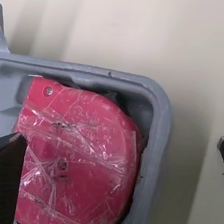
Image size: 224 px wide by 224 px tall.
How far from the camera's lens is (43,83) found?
0.122 meters

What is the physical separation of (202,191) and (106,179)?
0.036 meters

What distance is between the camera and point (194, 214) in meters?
0.104

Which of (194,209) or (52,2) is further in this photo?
(52,2)

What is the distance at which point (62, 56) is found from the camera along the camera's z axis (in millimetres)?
147

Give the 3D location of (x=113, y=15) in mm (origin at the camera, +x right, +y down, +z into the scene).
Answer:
(0, -47, 141)

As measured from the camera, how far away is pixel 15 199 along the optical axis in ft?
0.289

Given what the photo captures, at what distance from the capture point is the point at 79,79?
0.115 m

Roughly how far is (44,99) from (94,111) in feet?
0.081

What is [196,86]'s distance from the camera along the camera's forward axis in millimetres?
115

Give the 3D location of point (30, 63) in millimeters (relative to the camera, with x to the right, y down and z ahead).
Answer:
(-37, -22, 128)

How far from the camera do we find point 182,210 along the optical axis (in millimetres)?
107

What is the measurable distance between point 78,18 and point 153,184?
9.6cm

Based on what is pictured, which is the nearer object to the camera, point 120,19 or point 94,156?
point 94,156

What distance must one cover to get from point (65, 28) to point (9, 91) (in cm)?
4.4

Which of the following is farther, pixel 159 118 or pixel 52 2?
pixel 52 2

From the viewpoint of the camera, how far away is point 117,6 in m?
0.141
